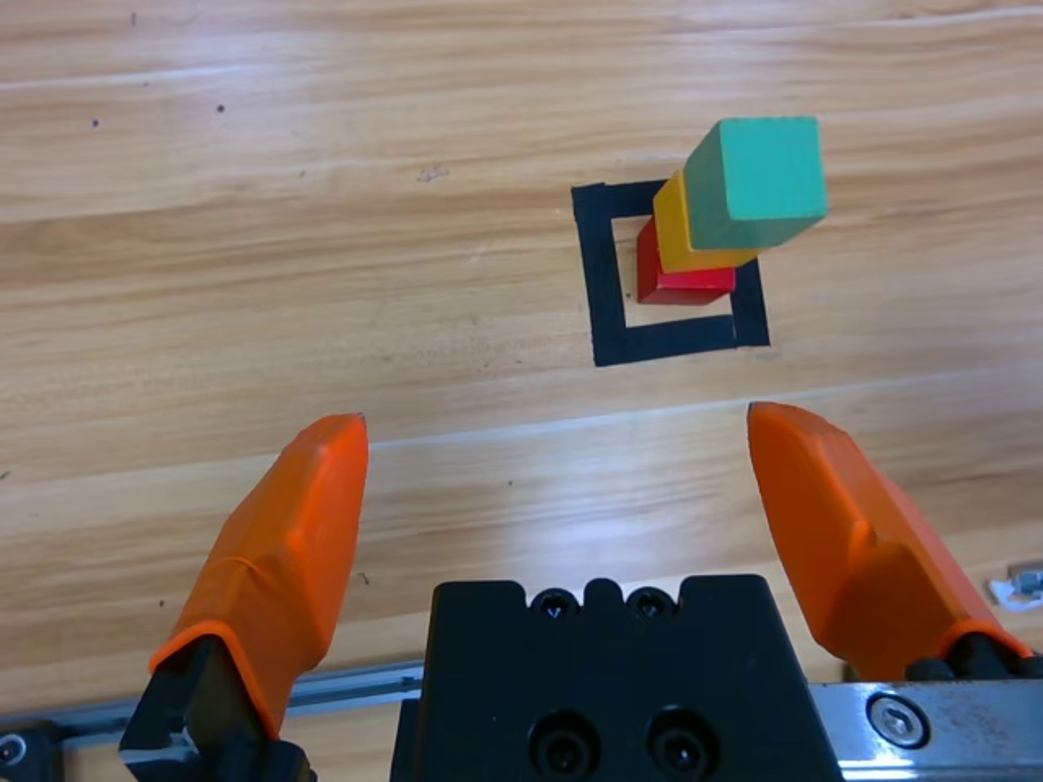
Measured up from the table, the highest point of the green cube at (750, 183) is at 12 centimetres.
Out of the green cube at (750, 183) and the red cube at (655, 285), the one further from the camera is the red cube.
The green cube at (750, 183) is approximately 5 centimetres in width.
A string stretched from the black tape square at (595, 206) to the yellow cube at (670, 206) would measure 7 centimetres.
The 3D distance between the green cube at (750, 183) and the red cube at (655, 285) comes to 8 centimetres.
